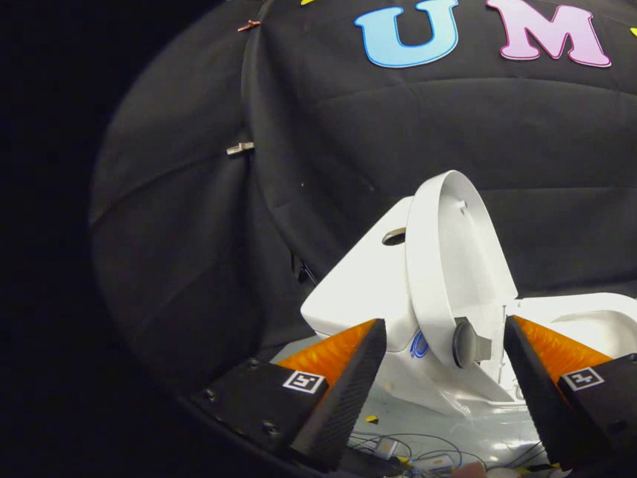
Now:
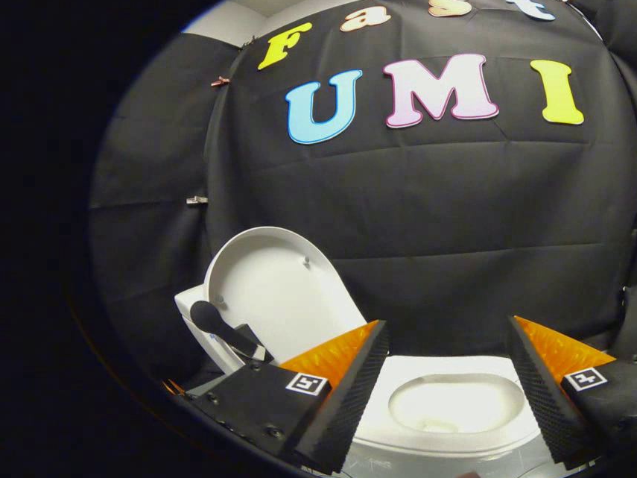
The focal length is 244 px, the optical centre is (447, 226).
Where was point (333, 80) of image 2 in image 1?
[420, 5]
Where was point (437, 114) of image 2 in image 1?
[555, 53]
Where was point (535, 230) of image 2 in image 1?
[632, 175]
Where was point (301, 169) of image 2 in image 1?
[391, 95]
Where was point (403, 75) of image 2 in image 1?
[511, 11]
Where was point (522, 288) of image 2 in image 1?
[612, 227]
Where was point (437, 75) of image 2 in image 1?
[549, 18]
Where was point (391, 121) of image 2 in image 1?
[506, 52]
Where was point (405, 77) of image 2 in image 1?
[514, 13]
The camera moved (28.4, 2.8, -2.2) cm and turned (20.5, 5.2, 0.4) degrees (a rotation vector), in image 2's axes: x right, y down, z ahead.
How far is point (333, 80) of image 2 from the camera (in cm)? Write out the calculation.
In image 1: (420, 5)
Lens distortion: too large to triangulate
Depth by eye ≈ 66.2 cm
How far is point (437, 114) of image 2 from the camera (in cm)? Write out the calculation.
In image 1: (555, 53)
Lens distortion: too large to triangulate
Depth by eye ≈ 68.6 cm
